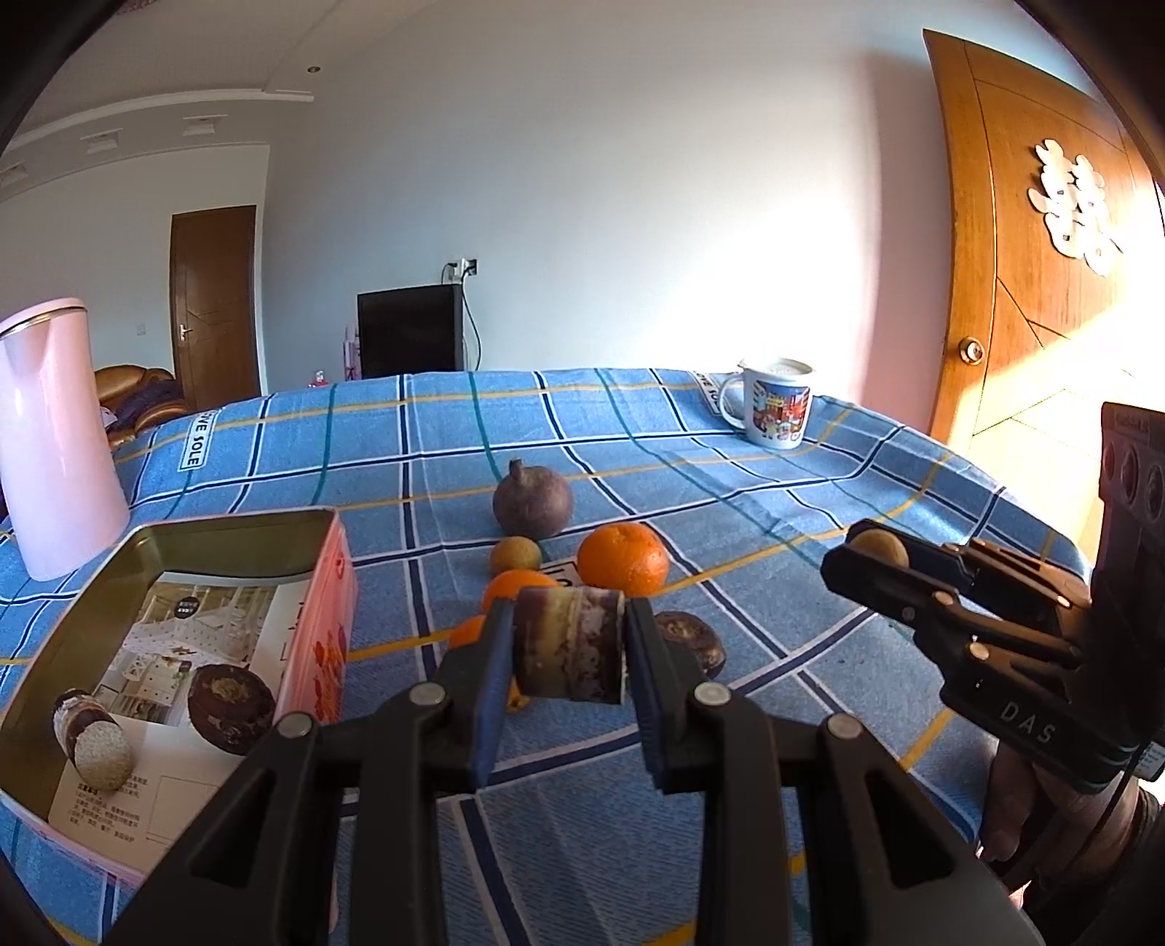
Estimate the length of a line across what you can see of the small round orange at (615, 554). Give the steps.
Real size ≈ 4.7 cm
Endpoints: (580, 546), (668, 568)
Size in the image = √((668 - 580)² + (568 - 546)²) = 91 px
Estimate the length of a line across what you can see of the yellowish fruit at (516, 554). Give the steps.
Real size ≈ 2.8 cm
Endpoints: (490, 558), (540, 551)
Size in the image = √((540 - 490)² + (558 - 551)²) = 50 px
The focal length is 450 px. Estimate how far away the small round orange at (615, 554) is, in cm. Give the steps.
Depth = focal length · real size / size in the image = 450 · 4.7 / 91 = 23.2 cm
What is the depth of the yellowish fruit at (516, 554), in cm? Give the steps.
Depth = focal length · real size / size in the image = 450 · 2.8 / 50 = 25.2 cm
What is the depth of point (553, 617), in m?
0.111
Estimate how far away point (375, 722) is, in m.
0.068
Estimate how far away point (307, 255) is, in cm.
243.0
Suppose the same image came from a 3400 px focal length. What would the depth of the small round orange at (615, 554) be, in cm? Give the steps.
Depth = focal length · real size / size in the image = 3400 · 4.7 / 91 = 175.6 cm
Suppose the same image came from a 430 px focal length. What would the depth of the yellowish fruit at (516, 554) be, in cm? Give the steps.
Depth = focal length · real size / size in the image = 430 · 2.8 / 50 = 24.1 cm
